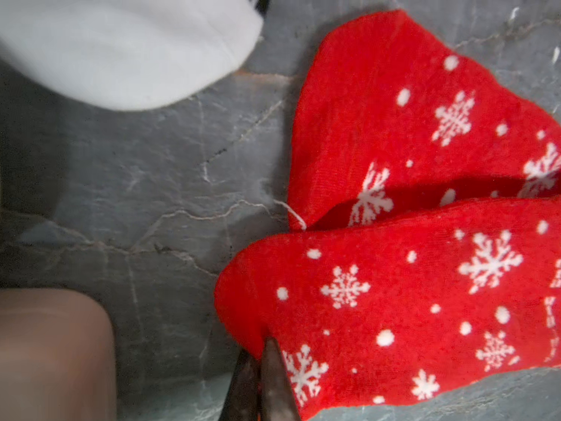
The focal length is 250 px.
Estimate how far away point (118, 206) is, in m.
0.075
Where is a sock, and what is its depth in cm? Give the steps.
Position in the image: (415, 304)
Opposite edges: (411, 213), (443, 391)
Size in the image = sqrt((443 - 411)^2 + (391 - 213)^2) = 181 px
True size ≈ 7.4 cm
Distance = focal length * true size / size in the image = 250 * 7.4 / 181 = 10.2 cm
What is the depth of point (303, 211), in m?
0.085
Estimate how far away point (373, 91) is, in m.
0.084
